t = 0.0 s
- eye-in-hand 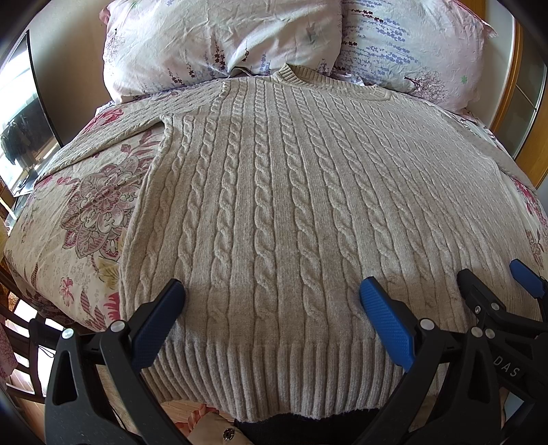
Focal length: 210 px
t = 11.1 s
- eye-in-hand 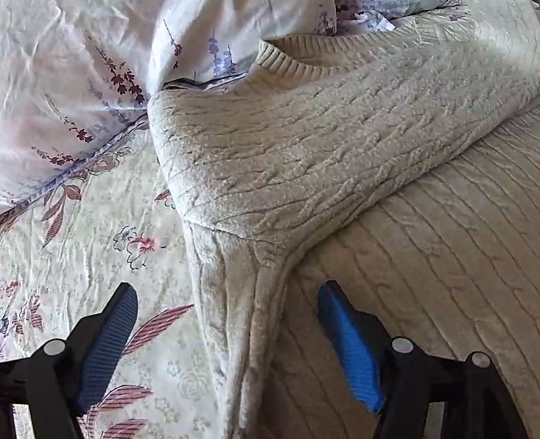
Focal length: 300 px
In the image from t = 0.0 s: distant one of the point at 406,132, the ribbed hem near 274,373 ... the point at 406,132
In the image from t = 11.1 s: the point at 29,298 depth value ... 16.5 centimetres
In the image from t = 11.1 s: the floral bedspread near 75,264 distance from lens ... 17.1 centimetres
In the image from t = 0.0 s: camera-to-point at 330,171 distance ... 16.1 centimetres
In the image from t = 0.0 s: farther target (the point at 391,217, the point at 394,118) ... the point at 394,118
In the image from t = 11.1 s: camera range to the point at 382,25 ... 26.8 centimetres
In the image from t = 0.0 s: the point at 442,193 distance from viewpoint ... 15.5 centimetres
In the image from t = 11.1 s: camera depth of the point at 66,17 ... 15.1 centimetres
